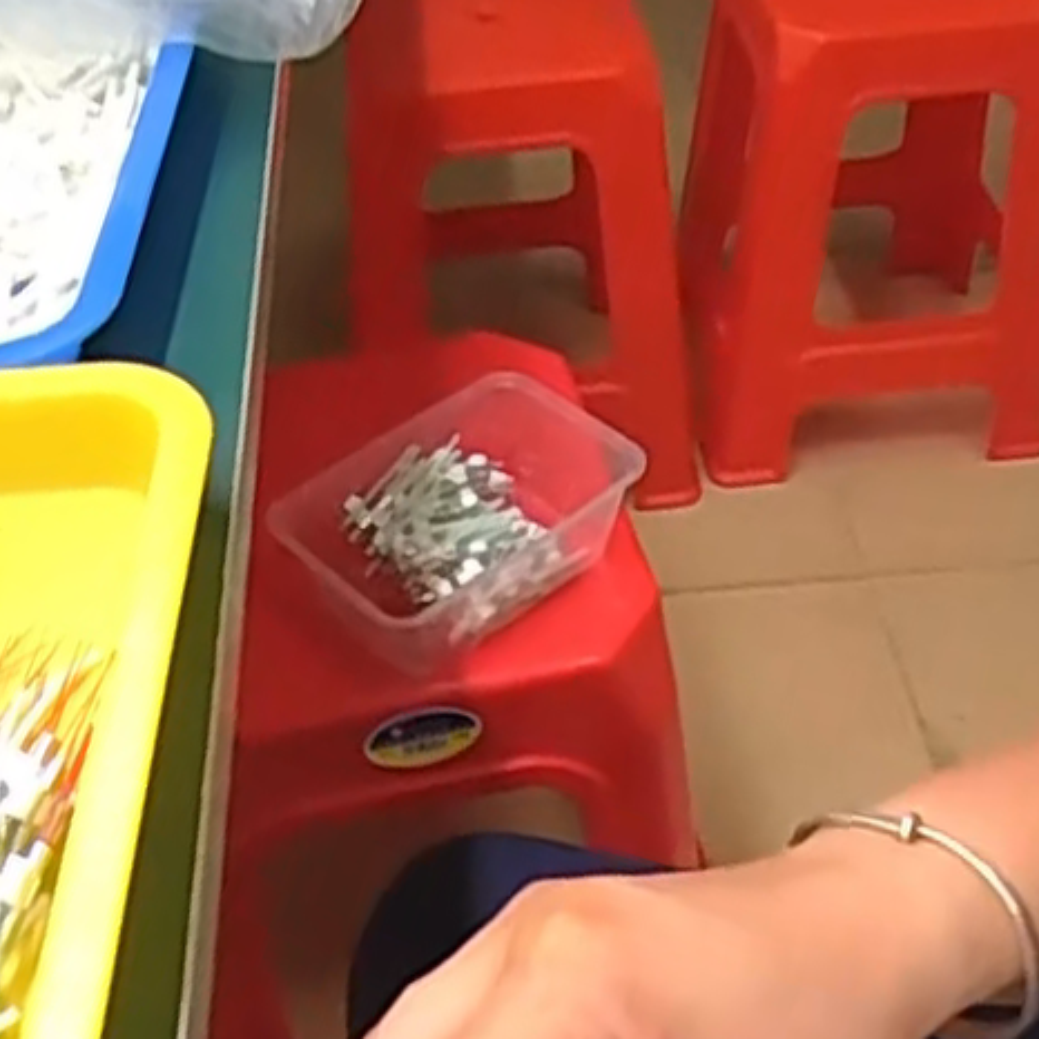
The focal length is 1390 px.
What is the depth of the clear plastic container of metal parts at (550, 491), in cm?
72.6
